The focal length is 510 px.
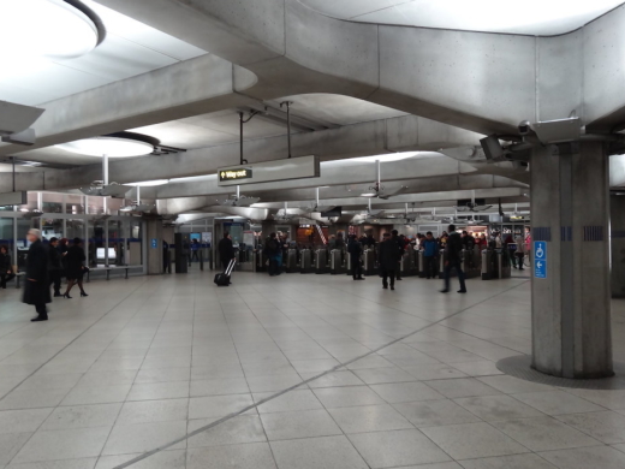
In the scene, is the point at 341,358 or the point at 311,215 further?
the point at 311,215

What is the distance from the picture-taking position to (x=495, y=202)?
26145 mm

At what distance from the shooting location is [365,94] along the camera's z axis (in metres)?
5.47

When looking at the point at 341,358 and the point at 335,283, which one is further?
the point at 335,283

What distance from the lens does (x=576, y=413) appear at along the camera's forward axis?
452 cm

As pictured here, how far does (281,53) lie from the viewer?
445cm

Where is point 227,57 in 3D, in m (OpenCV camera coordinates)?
(-0.76, -1.59, 4.60)

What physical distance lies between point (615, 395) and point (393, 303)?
7.05 meters

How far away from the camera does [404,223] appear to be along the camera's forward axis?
32792 millimetres

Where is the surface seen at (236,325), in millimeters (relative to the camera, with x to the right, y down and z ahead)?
(-1374, 1633, 9241)

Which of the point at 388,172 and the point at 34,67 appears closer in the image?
the point at 34,67

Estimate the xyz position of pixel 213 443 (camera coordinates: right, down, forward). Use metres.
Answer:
(-0.76, 1.59, 3.92)

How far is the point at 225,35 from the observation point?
4050 millimetres

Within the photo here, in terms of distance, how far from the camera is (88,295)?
1498cm

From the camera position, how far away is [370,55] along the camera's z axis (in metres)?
5.21

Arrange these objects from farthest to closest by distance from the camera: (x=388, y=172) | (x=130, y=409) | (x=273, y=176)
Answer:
1. (x=388, y=172)
2. (x=273, y=176)
3. (x=130, y=409)

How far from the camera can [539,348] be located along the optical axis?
5.94 m

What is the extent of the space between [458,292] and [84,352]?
33.2 feet

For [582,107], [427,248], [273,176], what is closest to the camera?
[582,107]

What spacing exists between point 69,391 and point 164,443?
6.38 ft

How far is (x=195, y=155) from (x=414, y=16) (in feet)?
29.4

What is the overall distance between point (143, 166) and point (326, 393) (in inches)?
439

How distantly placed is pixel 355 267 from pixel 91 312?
1061cm
